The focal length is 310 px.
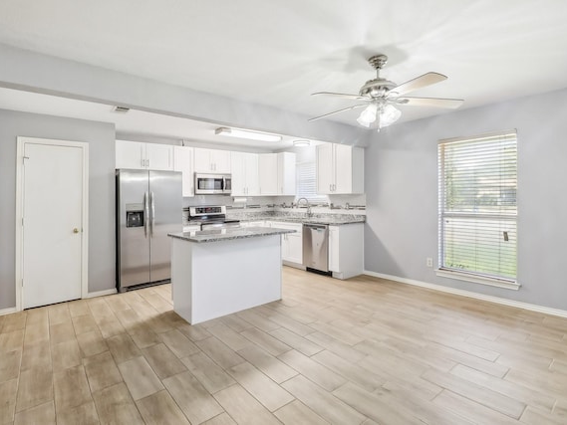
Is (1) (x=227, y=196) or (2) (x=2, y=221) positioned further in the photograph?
(1) (x=227, y=196)

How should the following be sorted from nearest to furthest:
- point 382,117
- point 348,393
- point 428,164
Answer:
point 348,393 → point 382,117 → point 428,164

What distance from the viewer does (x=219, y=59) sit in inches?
103

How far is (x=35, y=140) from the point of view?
3982mm

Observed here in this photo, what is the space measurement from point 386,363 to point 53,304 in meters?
4.13

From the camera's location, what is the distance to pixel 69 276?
424 centimetres

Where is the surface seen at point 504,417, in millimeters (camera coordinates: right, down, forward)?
(1342, 1244, 1854)

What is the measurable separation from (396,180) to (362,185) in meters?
0.61

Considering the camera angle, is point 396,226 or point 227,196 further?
point 227,196

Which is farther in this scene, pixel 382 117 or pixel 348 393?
pixel 382 117

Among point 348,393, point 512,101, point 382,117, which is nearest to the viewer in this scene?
point 348,393

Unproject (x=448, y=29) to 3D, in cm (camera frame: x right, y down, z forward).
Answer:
(115, -127, 213)

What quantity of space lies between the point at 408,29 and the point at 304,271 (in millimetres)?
4281

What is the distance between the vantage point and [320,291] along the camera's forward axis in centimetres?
445

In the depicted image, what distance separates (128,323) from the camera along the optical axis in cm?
340

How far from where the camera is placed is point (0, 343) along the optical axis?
9.78 ft

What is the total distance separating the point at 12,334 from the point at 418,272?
495 centimetres

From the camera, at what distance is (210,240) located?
10.7 ft

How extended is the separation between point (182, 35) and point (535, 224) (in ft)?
13.5

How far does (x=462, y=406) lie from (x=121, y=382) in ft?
7.73

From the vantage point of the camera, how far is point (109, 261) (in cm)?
454

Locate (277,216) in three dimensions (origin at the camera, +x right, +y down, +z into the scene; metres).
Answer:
(-0.13, 0.10, 7.36)

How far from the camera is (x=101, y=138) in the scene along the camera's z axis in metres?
4.46
